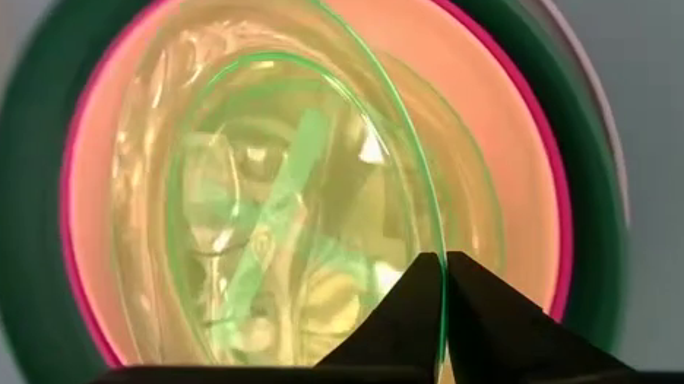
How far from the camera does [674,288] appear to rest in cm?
16.1

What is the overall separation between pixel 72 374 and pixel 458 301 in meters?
0.193

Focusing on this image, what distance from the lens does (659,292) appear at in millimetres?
163

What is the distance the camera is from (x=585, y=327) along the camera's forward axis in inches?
5.93

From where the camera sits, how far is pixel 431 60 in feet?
0.478

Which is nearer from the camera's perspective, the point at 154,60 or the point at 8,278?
the point at 154,60

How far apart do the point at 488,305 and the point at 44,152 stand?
19.5cm

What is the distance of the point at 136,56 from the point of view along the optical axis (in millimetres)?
174

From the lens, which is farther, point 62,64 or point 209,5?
point 62,64

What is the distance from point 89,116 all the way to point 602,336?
19.8 cm

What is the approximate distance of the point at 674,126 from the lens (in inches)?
6.05

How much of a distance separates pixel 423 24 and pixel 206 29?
7.2 centimetres

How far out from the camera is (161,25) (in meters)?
0.168

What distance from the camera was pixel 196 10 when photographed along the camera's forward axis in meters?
0.162

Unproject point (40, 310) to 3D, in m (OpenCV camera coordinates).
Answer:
(-0.126, 0.050, 0.213)

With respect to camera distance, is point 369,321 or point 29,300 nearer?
point 369,321

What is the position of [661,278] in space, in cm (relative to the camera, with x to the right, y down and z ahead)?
(11.8, 3.2, 16.2)
